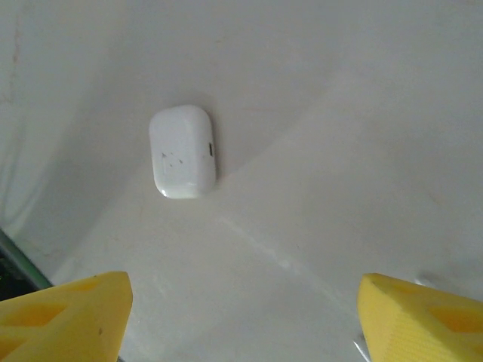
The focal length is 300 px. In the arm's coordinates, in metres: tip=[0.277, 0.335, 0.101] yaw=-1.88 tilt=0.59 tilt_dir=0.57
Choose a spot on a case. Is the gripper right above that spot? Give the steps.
Case: at (182, 151)
Going straight down, the gripper lands at: (312, 226)
Gap right in the picture ≈ -0.081 m
Gap up in the picture ≈ 0.042 m
Picture right, in the arm's axes = (cos(yaw), sin(yaw)) = (cos(-1.88), sin(-1.88)) = (-0.304, -0.953)
Picture up, in the arm's axes = (-sin(yaw), cos(yaw)) = (0.953, -0.304)
Move = gap right · picture right + gap up · picture up = -0.081 · (-0.304, -0.953) + 0.042 · (0.953, -0.304) = (0.065, 0.064) m
New position = tip + move = (0.277, 0.335) + (0.065, 0.064) = (0.342, 0.399) m
Length of the move = √(0.065² + 0.064²) = 0.091 m
Lined up (within 0.02 m)? 0.091 ≥ 0.02, so no
